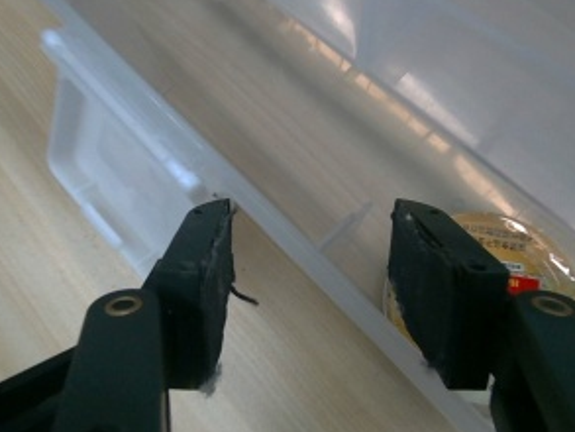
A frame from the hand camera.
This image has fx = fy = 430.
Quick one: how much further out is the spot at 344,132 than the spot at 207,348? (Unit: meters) 0.131
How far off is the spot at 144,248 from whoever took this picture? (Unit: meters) 0.140
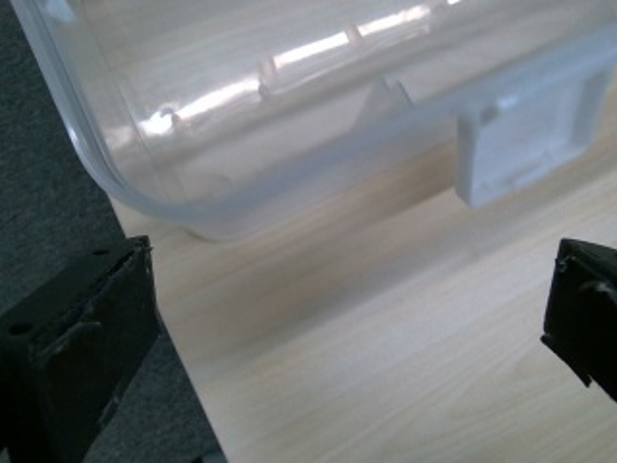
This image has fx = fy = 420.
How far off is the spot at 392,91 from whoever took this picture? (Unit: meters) 0.247
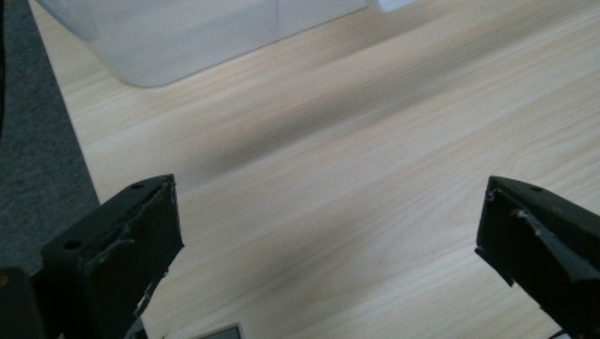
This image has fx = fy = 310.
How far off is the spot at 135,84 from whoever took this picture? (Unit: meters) 0.167
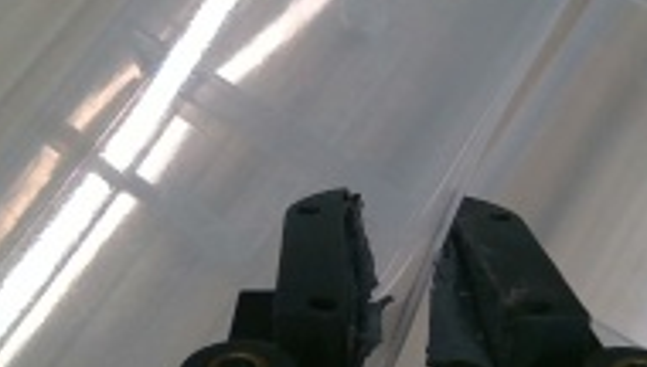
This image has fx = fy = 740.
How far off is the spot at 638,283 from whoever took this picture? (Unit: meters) 0.272
